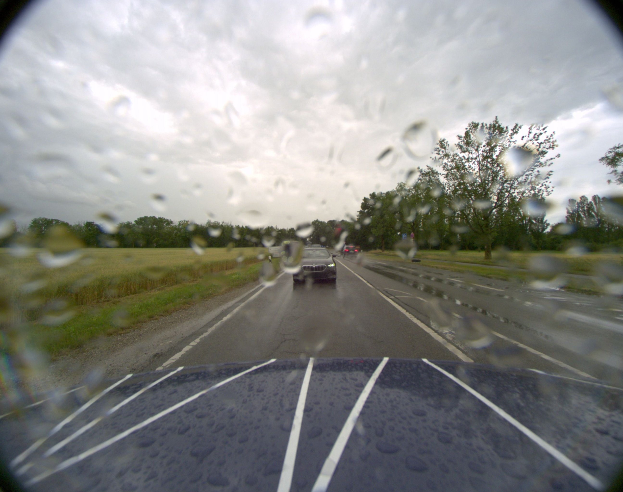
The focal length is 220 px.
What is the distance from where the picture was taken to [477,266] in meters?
18.7

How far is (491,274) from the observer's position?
13.1 metres

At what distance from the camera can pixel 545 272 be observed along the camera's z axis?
14597 mm

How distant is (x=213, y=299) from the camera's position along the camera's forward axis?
704 cm

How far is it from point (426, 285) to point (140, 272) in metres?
12.4

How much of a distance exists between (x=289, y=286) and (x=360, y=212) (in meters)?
44.3

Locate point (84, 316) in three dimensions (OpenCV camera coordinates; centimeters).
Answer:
(-611, 183, 586)

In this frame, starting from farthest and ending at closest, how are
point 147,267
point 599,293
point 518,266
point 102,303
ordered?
point 518,266, point 147,267, point 599,293, point 102,303

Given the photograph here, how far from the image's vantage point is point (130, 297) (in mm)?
8439

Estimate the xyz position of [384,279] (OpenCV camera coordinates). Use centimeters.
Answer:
(340, 148, 1042)

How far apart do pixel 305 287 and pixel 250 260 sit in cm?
1605

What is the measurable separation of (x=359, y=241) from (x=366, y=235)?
10.5ft

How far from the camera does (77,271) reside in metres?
9.25

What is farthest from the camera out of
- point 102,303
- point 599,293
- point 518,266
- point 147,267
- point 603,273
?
point 518,266

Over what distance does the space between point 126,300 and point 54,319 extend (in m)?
2.03

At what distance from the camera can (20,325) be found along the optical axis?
537 cm

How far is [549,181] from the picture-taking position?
1853 cm

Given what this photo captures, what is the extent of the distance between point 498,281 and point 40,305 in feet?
60.3

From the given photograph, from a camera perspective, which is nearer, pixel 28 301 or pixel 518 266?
pixel 28 301

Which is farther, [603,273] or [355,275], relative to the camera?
[603,273]

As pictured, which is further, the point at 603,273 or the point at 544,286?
the point at 603,273

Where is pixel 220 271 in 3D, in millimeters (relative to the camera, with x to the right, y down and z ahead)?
(-6998, 1770, 16532)

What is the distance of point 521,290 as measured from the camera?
8.67m
